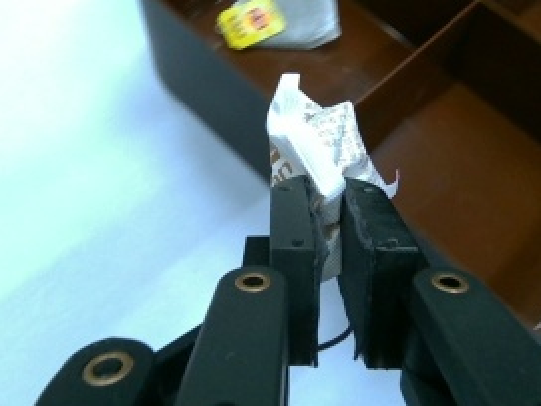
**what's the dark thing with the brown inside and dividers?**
It's a box or tray split into compartments.

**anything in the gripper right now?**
Yes, it's holding a crumpled white piece of packaging with some print on it.

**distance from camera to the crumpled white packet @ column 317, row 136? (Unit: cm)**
about 11.9 centimeters

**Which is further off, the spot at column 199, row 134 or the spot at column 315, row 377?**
the spot at column 199, row 134

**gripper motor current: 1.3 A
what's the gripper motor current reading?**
The gripper motor current is 1.3 A.

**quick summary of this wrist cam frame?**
A black two-finger gripper holds a crumpled white wrapper next to a dark box with a brown, divided interior, on a pale surface, and a yellow-tagged item sits in the box.

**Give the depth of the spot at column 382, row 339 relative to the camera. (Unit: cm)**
about 7.9 centimeters

